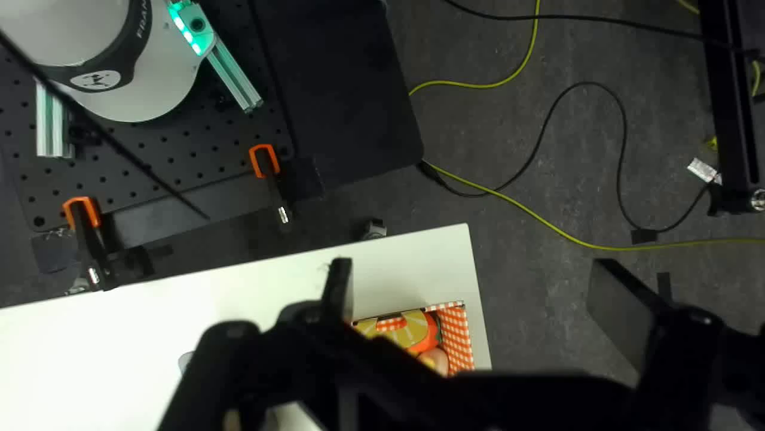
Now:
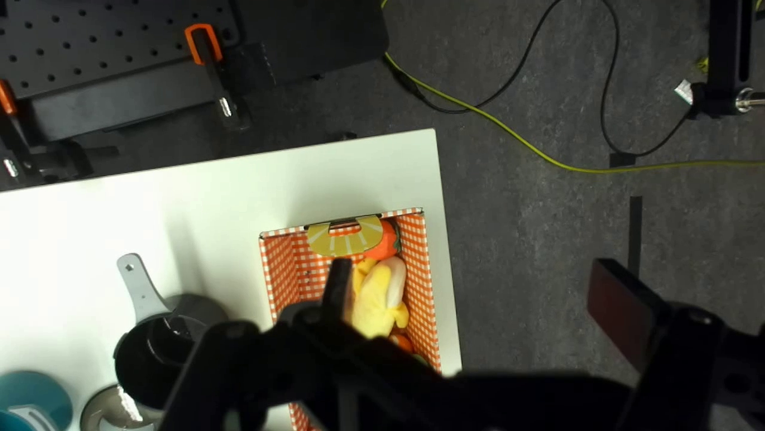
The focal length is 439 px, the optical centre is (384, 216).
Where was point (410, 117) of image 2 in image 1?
[432, 201]
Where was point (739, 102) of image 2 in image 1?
[754, 201]
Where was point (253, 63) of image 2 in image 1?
[305, 174]
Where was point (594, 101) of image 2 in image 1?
[609, 181]
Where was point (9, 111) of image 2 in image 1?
[95, 224]
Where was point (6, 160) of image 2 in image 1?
[90, 269]
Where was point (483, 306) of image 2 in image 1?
hidden
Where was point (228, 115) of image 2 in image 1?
[285, 221]
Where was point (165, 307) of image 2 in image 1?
hidden
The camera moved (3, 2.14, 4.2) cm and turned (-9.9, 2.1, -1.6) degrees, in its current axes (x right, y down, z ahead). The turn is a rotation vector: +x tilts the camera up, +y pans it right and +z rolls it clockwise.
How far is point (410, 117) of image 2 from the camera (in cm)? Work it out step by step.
Match in image 1: (432, 201)
Lens distortion: small
Without the rotation = (432, 201) rotated by (9.9, -2.1, 1.6) degrees = (418, 125)
Disparity in x = 418 - 410 = 8 px, too small to triangulate
Depth ≈ 134.0 cm
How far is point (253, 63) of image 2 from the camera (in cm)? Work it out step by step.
Match in image 1: (305, 174)
Lens distortion: small
Without the rotation = (305, 174) rotated by (9.9, -2.1, 1.6) degrees = (288, 92)
Disparity in x = 288 - 253 = 35 px
Pixels from centre = 288 - 384 = -96 px
Depth = (focal length * move right - pixels from centre * move ahead) / disparity = (439 * 3 - (-96) * 4.2) / 35 = (1317 - (-403.2)) / 35 = 1720.2 / 35 = 49.1 cm
